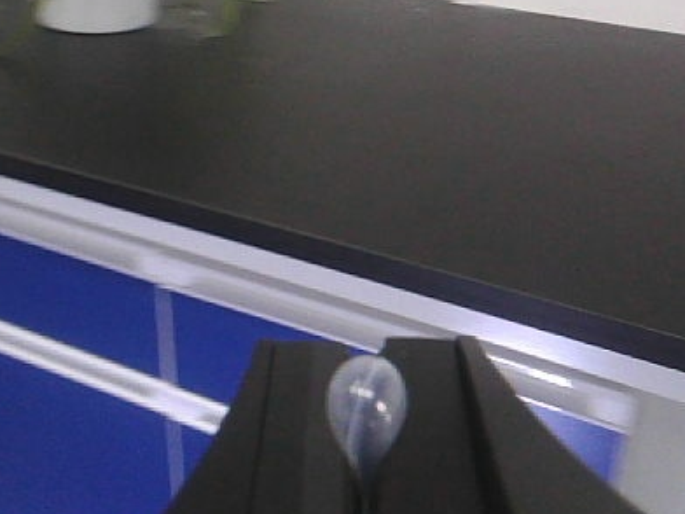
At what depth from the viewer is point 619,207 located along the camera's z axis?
0.699 metres

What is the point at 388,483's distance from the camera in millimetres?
91

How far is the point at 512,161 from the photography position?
77.2 cm

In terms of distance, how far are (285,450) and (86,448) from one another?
0.885 metres

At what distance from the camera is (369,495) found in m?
0.090

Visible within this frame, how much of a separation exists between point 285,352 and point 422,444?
0.024 metres

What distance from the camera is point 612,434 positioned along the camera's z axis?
619mm

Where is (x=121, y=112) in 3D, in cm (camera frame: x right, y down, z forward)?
(-21.4, -13.9, 83.0)

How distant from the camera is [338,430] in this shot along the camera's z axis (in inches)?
3.85

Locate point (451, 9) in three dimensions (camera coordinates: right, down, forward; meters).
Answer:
(0.152, -0.346, 1.179)

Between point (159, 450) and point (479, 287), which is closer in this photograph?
point (479, 287)

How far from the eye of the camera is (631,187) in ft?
2.387

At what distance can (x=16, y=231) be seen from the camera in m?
0.808

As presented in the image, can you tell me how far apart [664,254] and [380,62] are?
1.501 feet

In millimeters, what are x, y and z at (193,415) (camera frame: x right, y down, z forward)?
(-138, 146, 824)

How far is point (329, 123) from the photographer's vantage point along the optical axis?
827mm

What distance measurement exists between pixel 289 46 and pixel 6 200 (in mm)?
388

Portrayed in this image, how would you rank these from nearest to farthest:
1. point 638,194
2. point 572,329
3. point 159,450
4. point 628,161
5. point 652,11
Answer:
point 572,329
point 638,194
point 628,161
point 159,450
point 652,11

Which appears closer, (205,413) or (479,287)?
(479,287)

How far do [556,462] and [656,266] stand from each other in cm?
56.7

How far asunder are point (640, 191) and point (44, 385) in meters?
0.610

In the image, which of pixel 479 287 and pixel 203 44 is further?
pixel 203 44

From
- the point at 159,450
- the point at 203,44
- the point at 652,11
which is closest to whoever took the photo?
the point at 159,450
